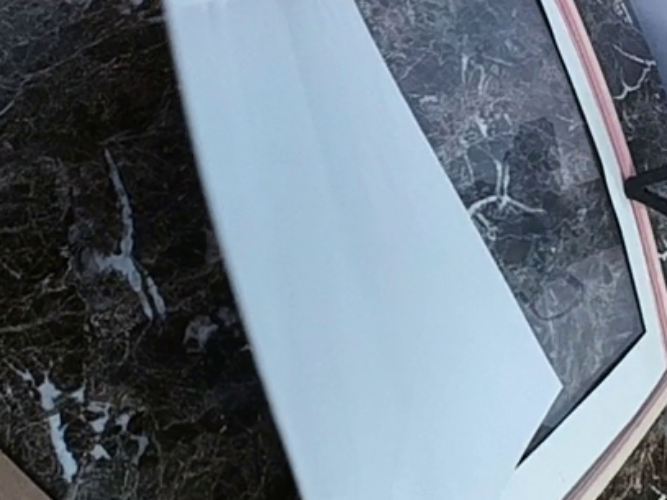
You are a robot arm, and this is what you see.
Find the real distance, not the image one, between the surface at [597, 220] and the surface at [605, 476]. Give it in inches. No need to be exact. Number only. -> 8
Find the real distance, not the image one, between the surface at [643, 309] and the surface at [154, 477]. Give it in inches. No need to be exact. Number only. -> 16
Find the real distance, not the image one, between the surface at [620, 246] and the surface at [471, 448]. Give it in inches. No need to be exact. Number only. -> 10
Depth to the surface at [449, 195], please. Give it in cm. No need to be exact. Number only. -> 30
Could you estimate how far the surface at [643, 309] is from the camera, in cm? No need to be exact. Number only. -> 44
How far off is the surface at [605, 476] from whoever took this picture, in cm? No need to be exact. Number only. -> 36
